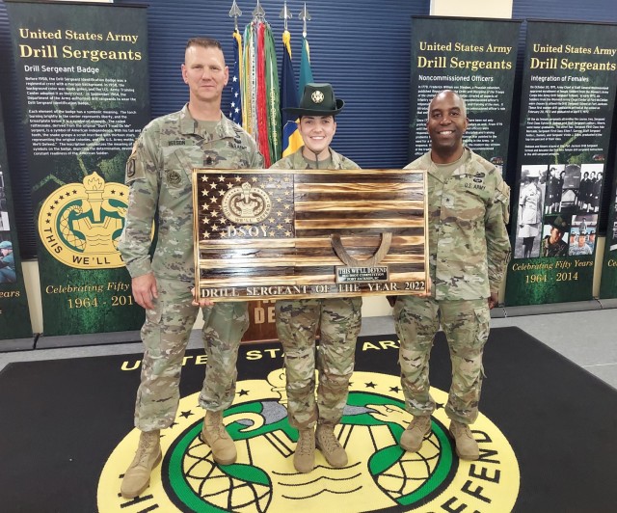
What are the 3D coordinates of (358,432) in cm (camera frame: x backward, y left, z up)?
(-243, -25, -89)

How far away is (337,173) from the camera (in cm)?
190

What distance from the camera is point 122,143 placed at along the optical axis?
140 inches

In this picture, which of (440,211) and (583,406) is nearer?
(440,211)

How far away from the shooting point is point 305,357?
2035mm

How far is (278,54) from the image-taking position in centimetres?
379

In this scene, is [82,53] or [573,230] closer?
[82,53]

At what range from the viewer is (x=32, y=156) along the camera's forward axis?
11.3 feet

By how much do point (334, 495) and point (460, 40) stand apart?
3.45 metres

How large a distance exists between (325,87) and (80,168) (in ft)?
7.81

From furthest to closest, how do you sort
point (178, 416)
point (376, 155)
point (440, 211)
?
point (376, 155), point (178, 416), point (440, 211)

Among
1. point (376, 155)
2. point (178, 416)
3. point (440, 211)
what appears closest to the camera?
point (440, 211)

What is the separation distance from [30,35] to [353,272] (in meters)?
2.98

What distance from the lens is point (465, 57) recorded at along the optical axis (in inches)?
152

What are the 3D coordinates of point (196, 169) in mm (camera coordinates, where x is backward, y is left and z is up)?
(-1773, 415, 322)

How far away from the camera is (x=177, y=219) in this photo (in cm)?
194

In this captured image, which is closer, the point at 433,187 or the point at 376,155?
the point at 433,187

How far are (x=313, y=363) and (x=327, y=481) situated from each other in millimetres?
519

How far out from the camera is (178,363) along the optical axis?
2.05 m

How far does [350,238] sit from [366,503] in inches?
42.4

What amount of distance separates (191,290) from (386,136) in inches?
108

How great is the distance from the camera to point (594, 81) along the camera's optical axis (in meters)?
4.12

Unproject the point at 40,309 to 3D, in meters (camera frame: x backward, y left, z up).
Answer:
(-3.79, 2.12, -0.42)
